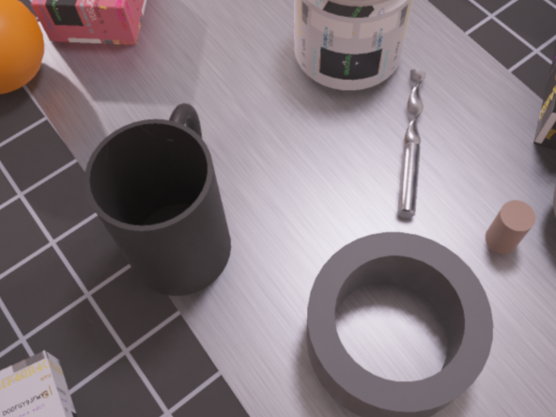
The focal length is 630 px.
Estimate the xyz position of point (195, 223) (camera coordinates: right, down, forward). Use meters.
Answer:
(-0.046, 0.009, 0.351)

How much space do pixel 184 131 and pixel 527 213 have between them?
0.741ft

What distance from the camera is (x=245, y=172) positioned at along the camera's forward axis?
0.47 meters

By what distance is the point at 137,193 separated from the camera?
419mm

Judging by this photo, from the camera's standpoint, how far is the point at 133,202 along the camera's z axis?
42.2 centimetres

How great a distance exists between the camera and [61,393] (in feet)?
1.26

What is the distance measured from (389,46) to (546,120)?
125mm

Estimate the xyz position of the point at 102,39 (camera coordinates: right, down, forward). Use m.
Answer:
(-0.147, -0.142, 0.526)

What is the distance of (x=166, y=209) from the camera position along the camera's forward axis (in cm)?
45.3

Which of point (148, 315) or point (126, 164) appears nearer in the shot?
point (126, 164)

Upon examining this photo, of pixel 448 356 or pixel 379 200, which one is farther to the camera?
pixel 379 200

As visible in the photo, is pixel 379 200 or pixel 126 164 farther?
pixel 379 200

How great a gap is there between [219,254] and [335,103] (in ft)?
0.54

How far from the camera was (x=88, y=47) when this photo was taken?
0.53m

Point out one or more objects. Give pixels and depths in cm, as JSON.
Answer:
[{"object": "cylinder", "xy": [510, 226], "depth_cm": 40.3}]

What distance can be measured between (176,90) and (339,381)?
273 mm

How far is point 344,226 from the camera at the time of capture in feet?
1.47

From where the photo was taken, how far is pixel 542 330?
1.346ft
